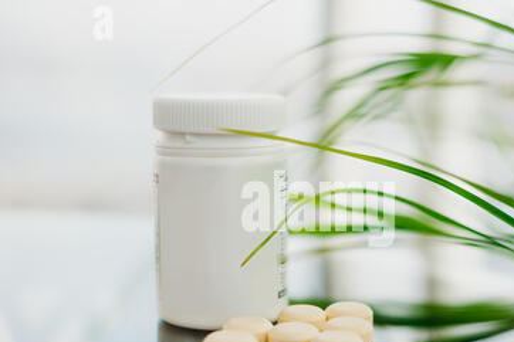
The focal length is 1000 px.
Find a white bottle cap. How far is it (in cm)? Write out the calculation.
Pixel: (219, 112)
Edges: (154, 114), (284, 111)
Size in pixels = sqrt((284 - 154)^2 + (114 - 111)^2) = 130 px
Physical size ≈ 3.8 cm
Depth = focal length * physical size / size in pixels = 1000 * 3.8 / 130 = 29.2 cm
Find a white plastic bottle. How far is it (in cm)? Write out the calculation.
Pixel: (216, 207)
Edges: (216, 327), (219, 97)
Size in pixels = sqrt((219 - 216)^2 + (327 - 97)^2) = 230 px
Physical size ≈ 6.8 cm
Depth = focal length * physical size / size in pixels = 1000 * 6.8 / 230 = 29.6 cm
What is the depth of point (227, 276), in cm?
29.8
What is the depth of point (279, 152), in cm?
30.7
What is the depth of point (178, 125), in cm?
29.4
